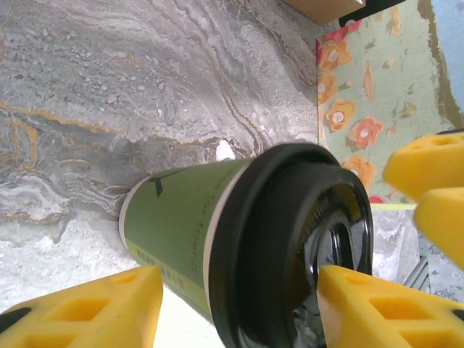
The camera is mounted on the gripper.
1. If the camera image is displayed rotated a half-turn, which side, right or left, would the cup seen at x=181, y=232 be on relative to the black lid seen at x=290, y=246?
Right.
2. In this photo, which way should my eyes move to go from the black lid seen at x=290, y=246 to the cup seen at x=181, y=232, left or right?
Left.
